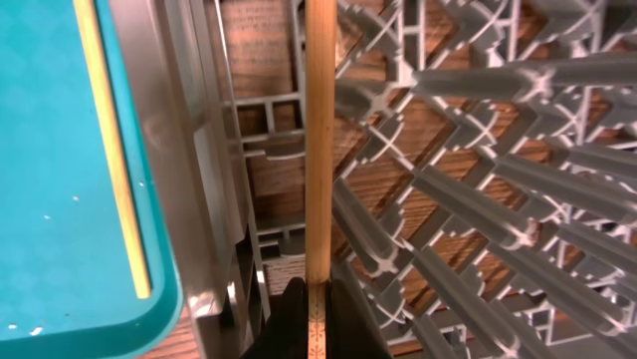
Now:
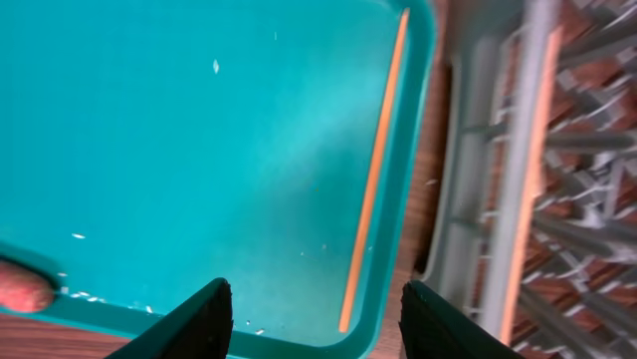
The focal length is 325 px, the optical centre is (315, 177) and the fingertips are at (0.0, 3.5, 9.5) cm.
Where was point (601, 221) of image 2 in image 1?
[416, 76]
